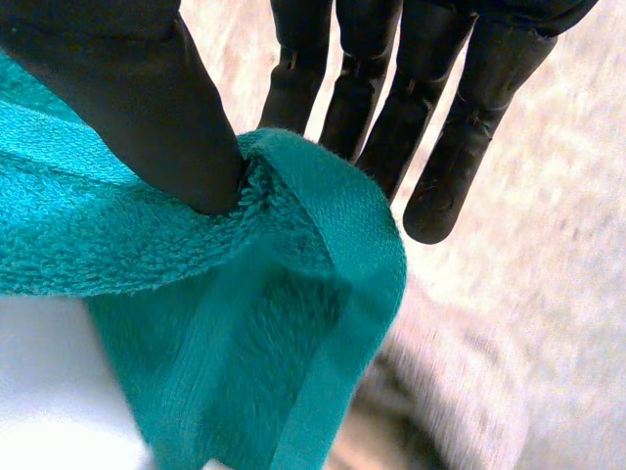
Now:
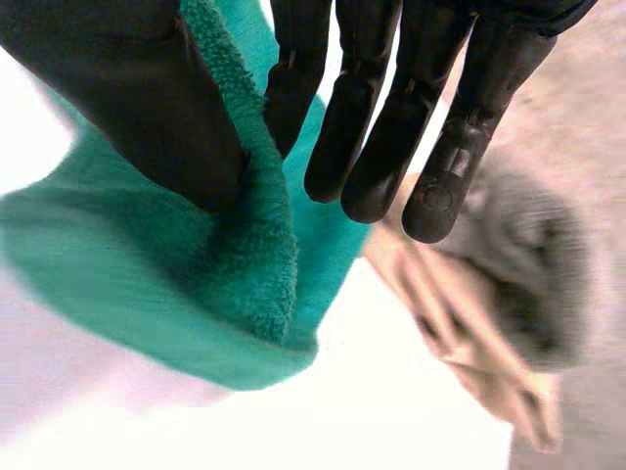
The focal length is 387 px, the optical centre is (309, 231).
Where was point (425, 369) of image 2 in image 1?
out of view
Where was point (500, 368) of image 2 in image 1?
out of view
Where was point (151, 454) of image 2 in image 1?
out of view
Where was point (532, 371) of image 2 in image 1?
out of view
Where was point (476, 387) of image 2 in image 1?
out of view
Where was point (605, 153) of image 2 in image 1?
[493, 217]
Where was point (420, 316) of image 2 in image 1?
out of view
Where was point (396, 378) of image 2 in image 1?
out of view
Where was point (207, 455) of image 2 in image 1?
out of view
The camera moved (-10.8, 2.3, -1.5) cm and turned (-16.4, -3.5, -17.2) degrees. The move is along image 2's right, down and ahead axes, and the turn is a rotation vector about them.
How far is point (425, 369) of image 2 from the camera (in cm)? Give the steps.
Same point in image 1: out of view, so can't triangulate
Estimated depth: about 31.2 cm
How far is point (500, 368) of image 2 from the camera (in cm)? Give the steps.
Same point in image 1: out of view, so can't triangulate
Estimated depth: about 30.0 cm
